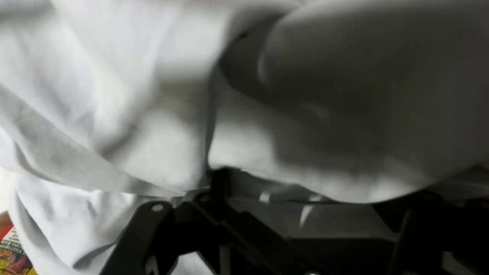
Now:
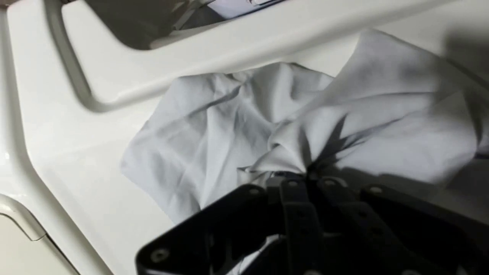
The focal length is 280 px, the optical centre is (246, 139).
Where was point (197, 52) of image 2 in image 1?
out of view
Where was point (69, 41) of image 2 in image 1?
out of view
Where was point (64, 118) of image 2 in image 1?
out of view
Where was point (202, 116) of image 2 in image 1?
out of view
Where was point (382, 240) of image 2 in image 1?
on the gripper
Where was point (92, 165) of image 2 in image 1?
out of view
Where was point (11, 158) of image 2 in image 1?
out of view
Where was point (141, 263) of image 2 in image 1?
on the gripper
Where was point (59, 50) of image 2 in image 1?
out of view
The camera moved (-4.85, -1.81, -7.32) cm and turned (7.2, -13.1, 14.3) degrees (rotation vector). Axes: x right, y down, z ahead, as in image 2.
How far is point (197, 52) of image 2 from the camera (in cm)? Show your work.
In image 1: out of view, so can't triangulate
Estimated depth ≈ 24.0 cm
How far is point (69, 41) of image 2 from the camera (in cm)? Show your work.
In image 1: out of view, so can't triangulate
Estimated depth ≈ 28.4 cm
